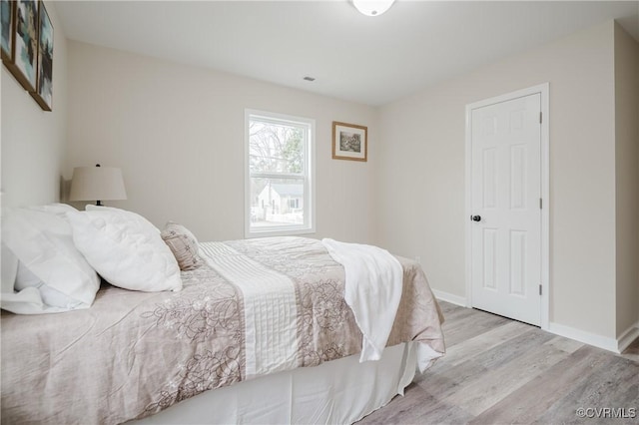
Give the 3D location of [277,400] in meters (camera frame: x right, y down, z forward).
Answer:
(-0.19, 0.86, 1.42)

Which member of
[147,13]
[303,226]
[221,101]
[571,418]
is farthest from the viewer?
[303,226]

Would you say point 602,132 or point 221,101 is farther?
point 221,101

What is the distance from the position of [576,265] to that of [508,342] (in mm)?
855

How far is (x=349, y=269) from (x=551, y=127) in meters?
2.38

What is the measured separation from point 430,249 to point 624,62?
2.38 m

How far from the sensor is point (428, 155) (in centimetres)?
378

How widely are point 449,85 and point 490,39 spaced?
88 cm

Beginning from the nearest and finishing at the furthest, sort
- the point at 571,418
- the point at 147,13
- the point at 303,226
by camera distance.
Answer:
1. the point at 571,418
2. the point at 147,13
3. the point at 303,226

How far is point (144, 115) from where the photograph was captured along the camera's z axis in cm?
293

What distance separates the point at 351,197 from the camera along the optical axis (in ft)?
14.1

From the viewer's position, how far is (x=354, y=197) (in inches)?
171

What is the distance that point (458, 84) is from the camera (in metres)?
3.42

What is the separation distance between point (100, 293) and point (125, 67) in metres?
2.50

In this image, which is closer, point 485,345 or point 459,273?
point 485,345

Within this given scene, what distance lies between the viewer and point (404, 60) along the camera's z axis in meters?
3.02

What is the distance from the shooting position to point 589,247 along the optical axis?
248cm

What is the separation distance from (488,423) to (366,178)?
10.8 ft

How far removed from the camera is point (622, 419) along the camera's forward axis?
163 centimetres

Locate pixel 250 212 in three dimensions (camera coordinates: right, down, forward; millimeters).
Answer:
(-788, 6, 3514)

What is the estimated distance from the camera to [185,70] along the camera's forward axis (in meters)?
3.12

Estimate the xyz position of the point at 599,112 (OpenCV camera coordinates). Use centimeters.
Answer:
(218, -78, 241)

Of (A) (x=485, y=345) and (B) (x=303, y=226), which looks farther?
(B) (x=303, y=226)
